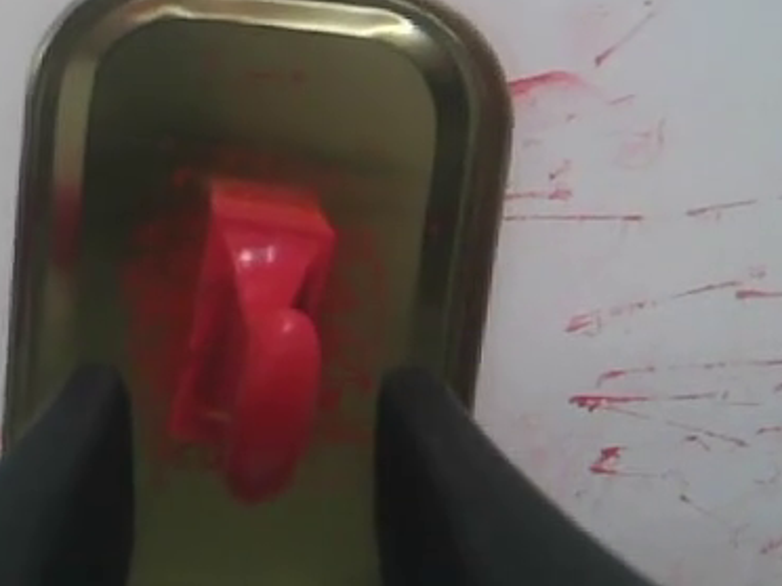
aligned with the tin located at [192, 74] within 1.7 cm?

No

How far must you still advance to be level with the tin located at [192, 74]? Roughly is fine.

0.08 m

